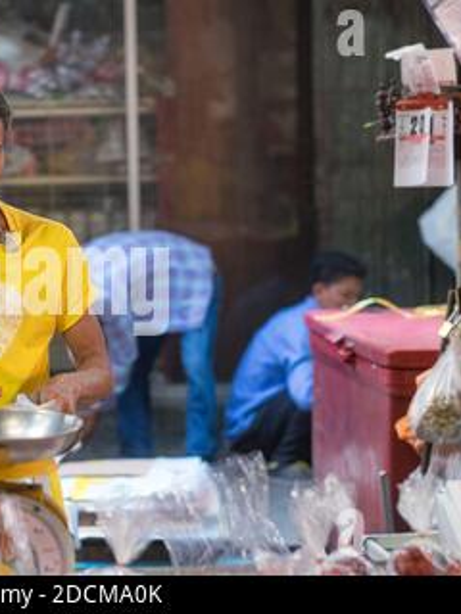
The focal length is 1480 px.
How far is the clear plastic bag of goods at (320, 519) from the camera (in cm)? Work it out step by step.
Opposite edges: (301, 484), (325, 555)
Physical size: about 13.0 cm
Size in the image = sqrt((325 - 301)^2 + (555 - 484)^2) = 75 px
Depth = focal length * physical size / size in the image = 1480 * 13.0 / 75 = 256.5 cm
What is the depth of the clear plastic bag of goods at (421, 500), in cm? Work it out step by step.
Opposite edges: (419, 468), (416, 532)
Physical size: about 13.4 cm
Size in the image = sqrt((419 - 416)^2 + (532 - 468)^2) = 64 px
Depth = focal length * physical size / size in the image = 1480 * 13.4 / 64 = 309.9 cm
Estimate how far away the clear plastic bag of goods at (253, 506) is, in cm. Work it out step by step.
Opposite edges: (233, 455), (261, 557)
Physical size: about 19.9 cm
Size in the image = sqrt((261 - 233)^2 + (557 - 455)^2) = 106 px
Depth = focal length * physical size / size in the image = 1480 * 19.9 / 106 = 277.8 cm
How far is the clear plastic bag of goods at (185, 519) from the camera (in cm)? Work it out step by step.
Opposite edges: (179, 458), (192, 566)
Physical size: about 20.3 cm
Size in the image = sqrt((192 - 179)^2 + (566 - 458)^2) = 109 px
Depth = focal length * physical size / size in the image = 1480 * 20.3 / 109 = 275.6 cm
